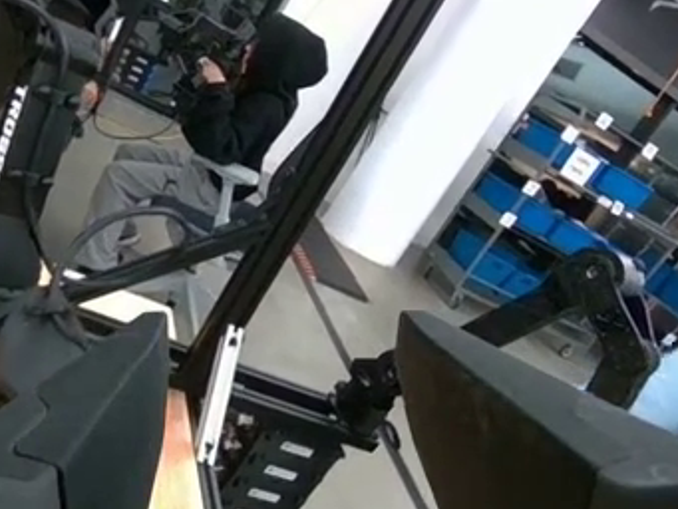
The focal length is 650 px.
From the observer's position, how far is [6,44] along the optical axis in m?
0.468

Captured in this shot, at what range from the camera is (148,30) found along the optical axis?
2.818 m

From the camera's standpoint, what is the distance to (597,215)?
5.276 meters

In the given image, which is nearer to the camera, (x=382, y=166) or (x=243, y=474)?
(x=243, y=474)

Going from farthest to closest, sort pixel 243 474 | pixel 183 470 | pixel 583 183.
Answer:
pixel 583 183 > pixel 243 474 > pixel 183 470

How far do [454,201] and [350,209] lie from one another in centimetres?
113.0

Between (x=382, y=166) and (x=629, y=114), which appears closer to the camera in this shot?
(x=382, y=166)

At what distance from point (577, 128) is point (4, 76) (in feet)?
16.244

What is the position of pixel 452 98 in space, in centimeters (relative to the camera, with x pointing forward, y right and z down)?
(425.5, 70.2, -100.1)

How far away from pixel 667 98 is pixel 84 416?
5.879 m

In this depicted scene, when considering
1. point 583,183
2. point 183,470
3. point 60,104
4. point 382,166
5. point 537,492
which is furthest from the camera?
point 583,183

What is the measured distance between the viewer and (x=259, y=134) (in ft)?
6.795

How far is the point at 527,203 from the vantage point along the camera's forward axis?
16.653ft

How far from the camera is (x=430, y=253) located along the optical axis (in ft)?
17.920

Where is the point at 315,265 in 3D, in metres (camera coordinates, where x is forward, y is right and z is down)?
(4.131, -0.167, 0.067)

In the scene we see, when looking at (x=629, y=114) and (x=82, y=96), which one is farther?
(x=629, y=114)

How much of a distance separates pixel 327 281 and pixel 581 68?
281.4cm

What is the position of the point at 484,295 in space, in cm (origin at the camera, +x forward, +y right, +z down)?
(532.4, 110.3, 31.3)

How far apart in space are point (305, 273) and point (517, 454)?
3.444m

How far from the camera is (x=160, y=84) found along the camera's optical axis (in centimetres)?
265.3

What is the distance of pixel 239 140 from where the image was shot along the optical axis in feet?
6.746

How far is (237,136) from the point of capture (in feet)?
6.725

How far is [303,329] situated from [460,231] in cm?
245.9
